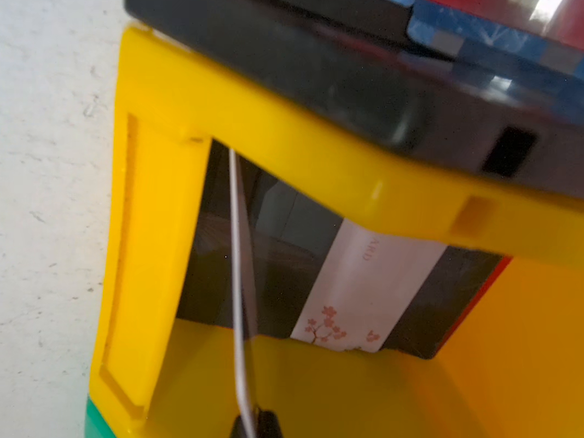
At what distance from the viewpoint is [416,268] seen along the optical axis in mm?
164

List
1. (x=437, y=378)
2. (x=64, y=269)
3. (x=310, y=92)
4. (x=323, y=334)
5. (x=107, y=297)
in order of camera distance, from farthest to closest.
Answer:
1. (x=437, y=378)
2. (x=323, y=334)
3. (x=64, y=269)
4. (x=107, y=297)
5. (x=310, y=92)

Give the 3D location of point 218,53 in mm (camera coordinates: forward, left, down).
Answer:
(68, 14, -29)

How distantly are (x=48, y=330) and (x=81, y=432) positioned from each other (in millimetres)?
78

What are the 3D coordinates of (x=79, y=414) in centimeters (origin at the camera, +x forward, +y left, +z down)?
(18.5, 11.4, 9.7)

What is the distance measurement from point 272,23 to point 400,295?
0.136 m

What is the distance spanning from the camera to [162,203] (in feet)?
0.281

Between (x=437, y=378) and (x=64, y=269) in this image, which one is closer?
(x=64, y=269)

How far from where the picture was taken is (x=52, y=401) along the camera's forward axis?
17.4 cm

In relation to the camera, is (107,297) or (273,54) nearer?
(273,54)

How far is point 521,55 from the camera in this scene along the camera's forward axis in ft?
0.348

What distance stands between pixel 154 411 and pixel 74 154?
84 millimetres

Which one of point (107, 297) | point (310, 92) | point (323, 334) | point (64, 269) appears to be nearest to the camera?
point (310, 92)

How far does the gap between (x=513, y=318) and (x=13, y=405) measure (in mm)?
240

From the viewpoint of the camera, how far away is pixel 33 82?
103mm

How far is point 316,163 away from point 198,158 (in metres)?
0.029

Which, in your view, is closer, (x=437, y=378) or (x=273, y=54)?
(x=273, y=54)

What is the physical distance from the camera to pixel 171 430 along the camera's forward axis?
0.116m

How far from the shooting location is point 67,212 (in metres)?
0.126

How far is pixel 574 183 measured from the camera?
71mm

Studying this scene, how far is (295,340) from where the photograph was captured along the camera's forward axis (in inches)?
6.74

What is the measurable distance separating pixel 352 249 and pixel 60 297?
12.2 centimetres

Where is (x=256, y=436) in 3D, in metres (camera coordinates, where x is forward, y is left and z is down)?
(0.082, 0.008, 0.046)
